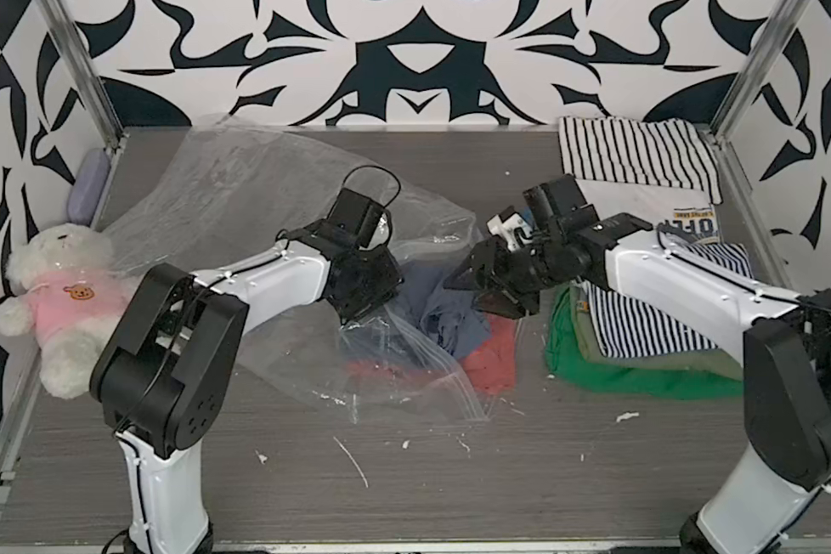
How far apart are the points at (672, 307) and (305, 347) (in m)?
0.515
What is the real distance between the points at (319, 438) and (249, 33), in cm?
67.2
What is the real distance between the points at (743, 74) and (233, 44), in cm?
91.6
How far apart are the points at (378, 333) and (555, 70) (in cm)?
59.4
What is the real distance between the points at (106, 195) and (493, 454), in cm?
79.7
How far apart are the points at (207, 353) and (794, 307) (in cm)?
46.3
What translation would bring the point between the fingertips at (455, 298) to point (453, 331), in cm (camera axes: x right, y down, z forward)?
-0.3, 4.3, -0.8
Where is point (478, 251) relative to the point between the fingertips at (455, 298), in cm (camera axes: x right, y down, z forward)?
2.5, -6.9, -5.0
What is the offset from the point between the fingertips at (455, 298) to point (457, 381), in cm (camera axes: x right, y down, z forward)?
-0.2, 9.8, -5.1
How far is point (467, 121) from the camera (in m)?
1.261
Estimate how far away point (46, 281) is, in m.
0.908
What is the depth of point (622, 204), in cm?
107.9
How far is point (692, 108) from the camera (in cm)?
124.5
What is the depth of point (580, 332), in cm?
91.9
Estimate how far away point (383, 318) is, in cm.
89.7
